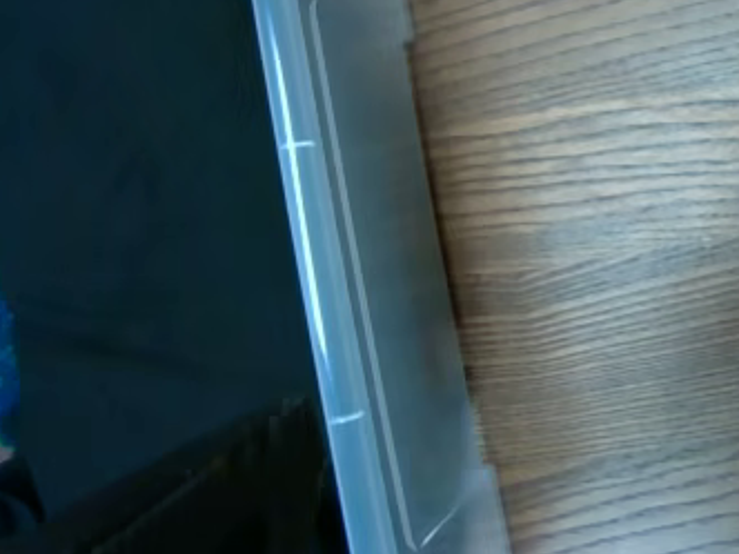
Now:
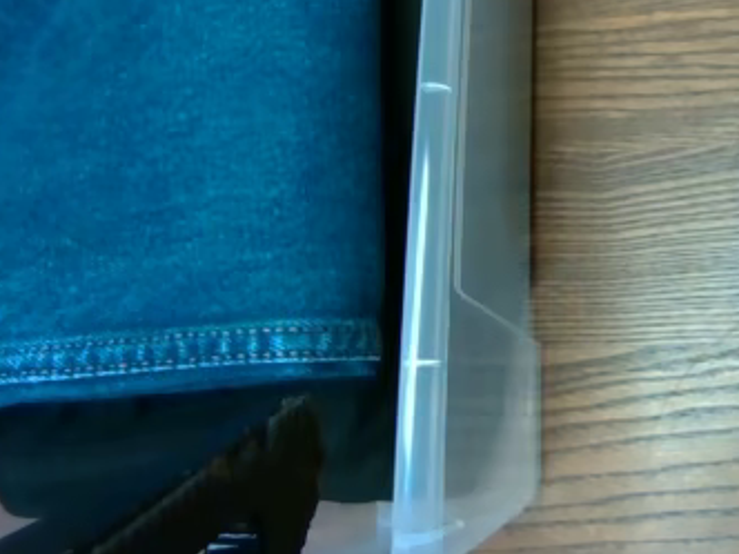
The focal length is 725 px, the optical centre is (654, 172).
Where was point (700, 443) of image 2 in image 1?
[657, 538]
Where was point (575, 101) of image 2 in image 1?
[481, 217]
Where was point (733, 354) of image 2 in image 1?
[676, 457]
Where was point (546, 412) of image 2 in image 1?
[512, 528]
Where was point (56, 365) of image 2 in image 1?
out of view
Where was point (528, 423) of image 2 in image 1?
[499, 548]
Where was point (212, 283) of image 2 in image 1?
out of view
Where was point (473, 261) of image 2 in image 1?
[421, 521]
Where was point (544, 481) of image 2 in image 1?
out of view
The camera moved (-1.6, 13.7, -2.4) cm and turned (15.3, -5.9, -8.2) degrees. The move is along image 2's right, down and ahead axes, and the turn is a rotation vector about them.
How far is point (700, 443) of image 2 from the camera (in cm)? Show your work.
Same point in image 1: (657, 538)
Lens distortion: small
With the camera's turn undone = (657, 538) rotated by (-15.3, 5.9, 8.2) degrees = (661, 829)
Parallax in y = 829 - 443 = 386 px
Pixels from centre = 829 - 172 = 657 px
Depth = (focal length * move down - pixels from centre * move ahead) / parallax = (725 * 13.7 - 657 * (-2.4)) / 386 = (9932.5 - (-1576.8)) / 386 = 11509.3 / 386 = 29.8 cm
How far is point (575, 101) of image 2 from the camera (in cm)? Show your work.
Same point in image 1: (481, 217)
Lens distortion: small
With the camera's turn undone = (481, 217) rotated by (-15.3, 5.9, 8.2) degrees = (533, 395)
Parallax in y = 395 - 101 = 294 px
Pixels from centre = 395 - 172 = 223 px
Depth = (focal length * move down - pixels from centre * move ahead) / parallax = (725 * 13.7 - 223 * (-2.4)) / 294 = (9932.5 - (-535.2)) / 294 = 10467.7 / 294 = 35.6 cm
